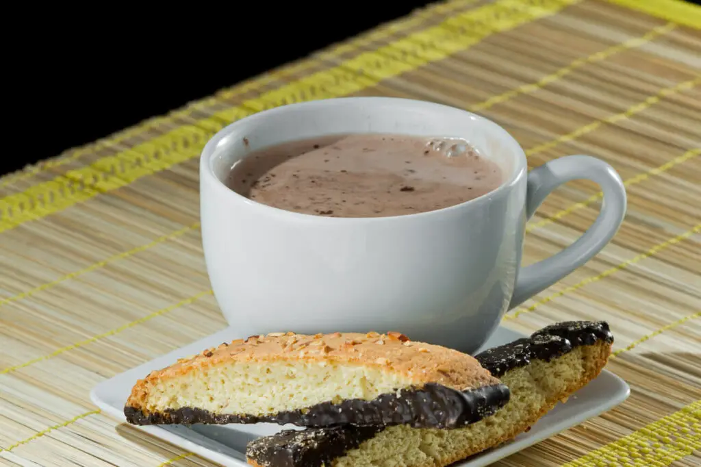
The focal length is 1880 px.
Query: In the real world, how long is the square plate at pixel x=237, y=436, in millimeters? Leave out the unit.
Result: 155
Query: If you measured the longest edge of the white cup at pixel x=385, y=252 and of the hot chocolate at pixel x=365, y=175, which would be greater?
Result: white cup
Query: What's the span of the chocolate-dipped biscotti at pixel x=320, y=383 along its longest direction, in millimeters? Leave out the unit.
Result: 102
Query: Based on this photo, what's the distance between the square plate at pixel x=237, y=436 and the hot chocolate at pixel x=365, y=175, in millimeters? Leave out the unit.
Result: 95
